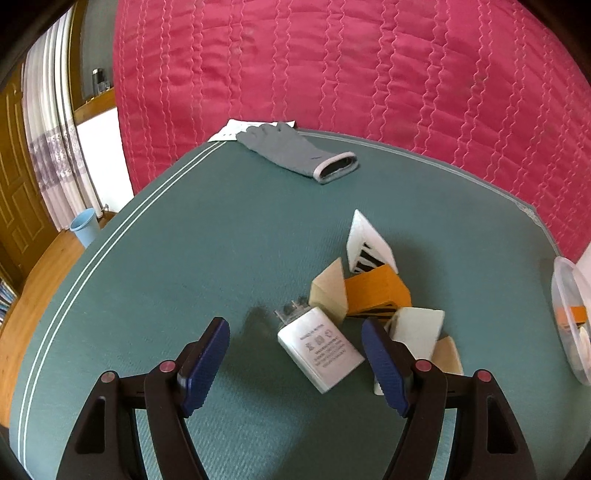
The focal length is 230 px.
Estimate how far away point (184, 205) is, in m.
0.228
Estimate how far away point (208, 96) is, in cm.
38.6
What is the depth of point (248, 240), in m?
0.195
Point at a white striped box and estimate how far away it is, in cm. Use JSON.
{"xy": [368, 247], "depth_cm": 15.2}
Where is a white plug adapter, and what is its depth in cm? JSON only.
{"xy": [320, 349], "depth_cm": 11.4}
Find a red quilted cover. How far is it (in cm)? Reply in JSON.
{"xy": [332, 74], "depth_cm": 32.2}
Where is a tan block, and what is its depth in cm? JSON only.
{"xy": [329, 290], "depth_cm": 13.0}
